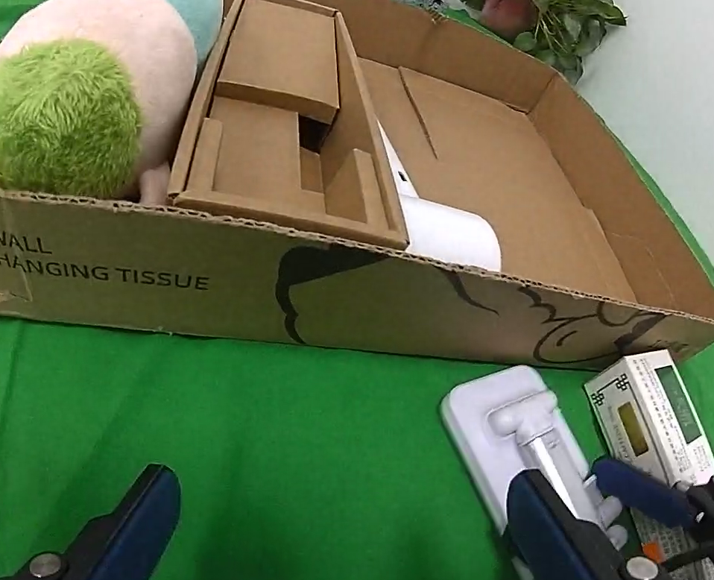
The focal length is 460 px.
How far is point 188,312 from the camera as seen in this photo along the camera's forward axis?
0.524ft

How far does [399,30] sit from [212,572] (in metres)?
0.459

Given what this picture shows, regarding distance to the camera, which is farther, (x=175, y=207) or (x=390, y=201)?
(x=390, y=201)

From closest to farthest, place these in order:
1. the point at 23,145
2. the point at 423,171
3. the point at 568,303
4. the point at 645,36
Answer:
1. the point at 23,145
2. the point at 568,303
3. the point at 423,171
4. the point at 645,36

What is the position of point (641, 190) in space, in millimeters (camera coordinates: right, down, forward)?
(251, -94, 343)

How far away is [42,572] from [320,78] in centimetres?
26.6

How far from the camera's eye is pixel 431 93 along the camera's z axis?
421 millimetres

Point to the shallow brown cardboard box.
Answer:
(160,282)

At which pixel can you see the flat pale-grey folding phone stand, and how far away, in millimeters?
(504,425), 189 millimeters

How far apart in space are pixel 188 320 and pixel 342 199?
78mm

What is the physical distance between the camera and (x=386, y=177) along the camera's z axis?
17.8 centimetres

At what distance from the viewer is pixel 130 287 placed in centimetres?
14.2

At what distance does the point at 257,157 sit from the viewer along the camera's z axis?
205mm

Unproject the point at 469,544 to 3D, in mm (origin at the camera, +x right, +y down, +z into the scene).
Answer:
(48, 104, 164)

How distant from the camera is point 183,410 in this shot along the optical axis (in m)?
0.156

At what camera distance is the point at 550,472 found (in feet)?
0.586

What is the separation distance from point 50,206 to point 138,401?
0.262 feet

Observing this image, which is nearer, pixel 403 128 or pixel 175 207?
pixel 175 207

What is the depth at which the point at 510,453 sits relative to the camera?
18.5 cm

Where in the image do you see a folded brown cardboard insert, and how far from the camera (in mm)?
(279,127), 228 mm
